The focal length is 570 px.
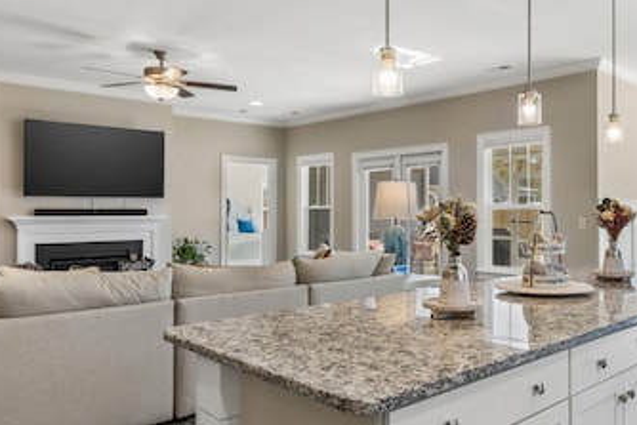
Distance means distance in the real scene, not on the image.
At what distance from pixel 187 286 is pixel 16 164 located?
3.81m

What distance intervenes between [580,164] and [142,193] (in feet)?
16.4

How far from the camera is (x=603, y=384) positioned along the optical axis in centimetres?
183

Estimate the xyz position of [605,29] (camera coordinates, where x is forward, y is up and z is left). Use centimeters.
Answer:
(413, 143, -224)

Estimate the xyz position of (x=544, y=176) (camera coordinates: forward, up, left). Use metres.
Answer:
(5.40, 0.36, -2.27)

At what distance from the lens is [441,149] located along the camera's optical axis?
21.3 feet

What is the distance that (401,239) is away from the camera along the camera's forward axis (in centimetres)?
722

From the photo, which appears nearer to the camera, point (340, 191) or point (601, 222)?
point (601, 222)

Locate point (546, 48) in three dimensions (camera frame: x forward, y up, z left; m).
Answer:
(4.67, 1.42, -1.98)

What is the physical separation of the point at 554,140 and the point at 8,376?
465 cm

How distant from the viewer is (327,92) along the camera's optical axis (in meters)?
6.92

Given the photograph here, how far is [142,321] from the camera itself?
3.54 m

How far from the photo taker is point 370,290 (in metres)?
4.55

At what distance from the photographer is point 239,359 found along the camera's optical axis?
63.6 inches

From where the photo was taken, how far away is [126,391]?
11.5ft

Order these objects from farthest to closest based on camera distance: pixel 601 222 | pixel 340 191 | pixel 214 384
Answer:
pixel 340 191
pixel 601 222
pixel 214 384

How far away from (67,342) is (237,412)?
1886mm

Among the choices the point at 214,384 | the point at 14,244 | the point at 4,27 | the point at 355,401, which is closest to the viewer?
the point at 355,401

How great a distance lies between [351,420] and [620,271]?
2.11 meters

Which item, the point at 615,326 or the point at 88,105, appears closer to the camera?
the point at 615,326

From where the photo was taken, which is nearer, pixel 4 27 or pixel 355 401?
pixel 355 401

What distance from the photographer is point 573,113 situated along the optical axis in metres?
5.13

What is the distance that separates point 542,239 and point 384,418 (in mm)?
1521
